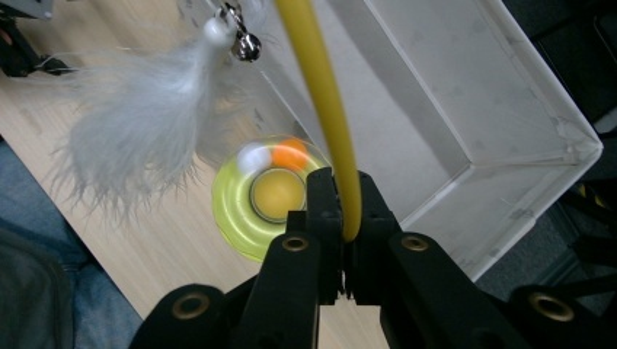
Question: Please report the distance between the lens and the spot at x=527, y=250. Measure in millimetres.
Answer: Approximately 1265 mm

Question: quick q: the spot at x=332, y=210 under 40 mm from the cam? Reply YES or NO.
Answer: NO

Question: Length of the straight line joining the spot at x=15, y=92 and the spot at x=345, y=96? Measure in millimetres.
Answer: Approximately 448 mm

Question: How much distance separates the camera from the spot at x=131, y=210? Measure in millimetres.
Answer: Approximately 425 mm

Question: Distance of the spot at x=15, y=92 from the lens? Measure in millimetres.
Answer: Approximately 409 mm

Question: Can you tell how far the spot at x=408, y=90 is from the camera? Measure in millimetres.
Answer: Approximately 515 mm

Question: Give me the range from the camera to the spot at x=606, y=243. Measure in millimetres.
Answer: Approximately 1237 mm

